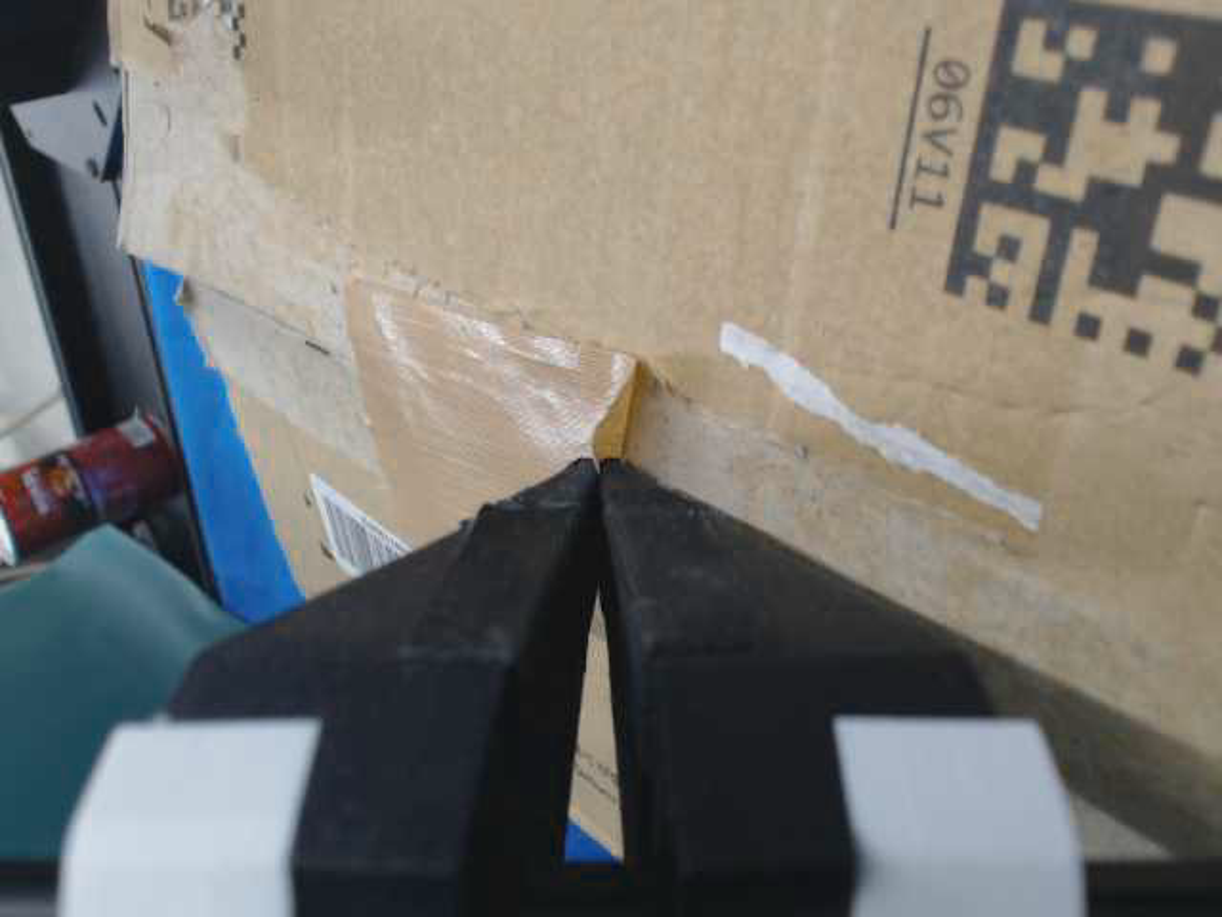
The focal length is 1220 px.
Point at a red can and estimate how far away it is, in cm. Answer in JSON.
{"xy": [117, 472], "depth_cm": 73.9}
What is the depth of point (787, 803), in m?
0.063
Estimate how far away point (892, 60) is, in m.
0.114
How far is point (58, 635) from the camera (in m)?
0.778
